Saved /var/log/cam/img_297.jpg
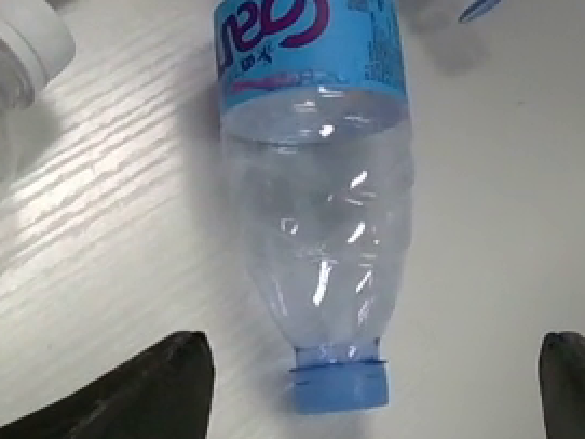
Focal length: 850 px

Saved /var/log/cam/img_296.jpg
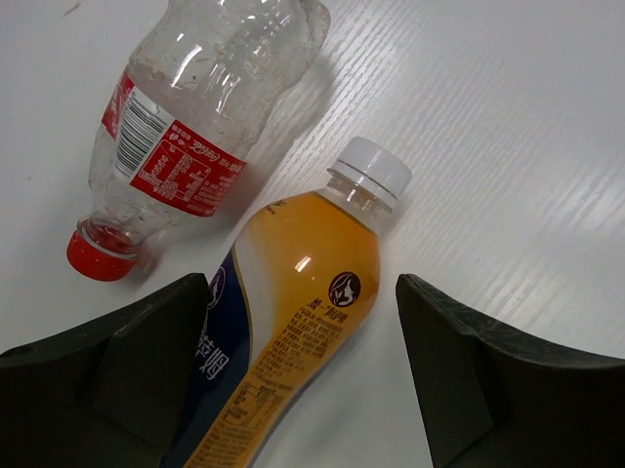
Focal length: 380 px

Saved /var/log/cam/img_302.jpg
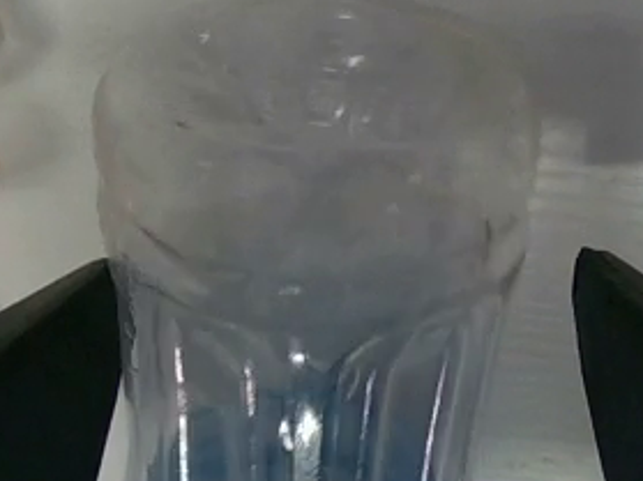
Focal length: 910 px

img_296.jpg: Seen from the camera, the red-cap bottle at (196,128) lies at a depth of 14.0 centimetres.
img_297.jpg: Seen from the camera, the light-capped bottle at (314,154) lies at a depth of 27.2 centimetres.
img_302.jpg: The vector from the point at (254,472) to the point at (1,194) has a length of 9.0 centimetres.
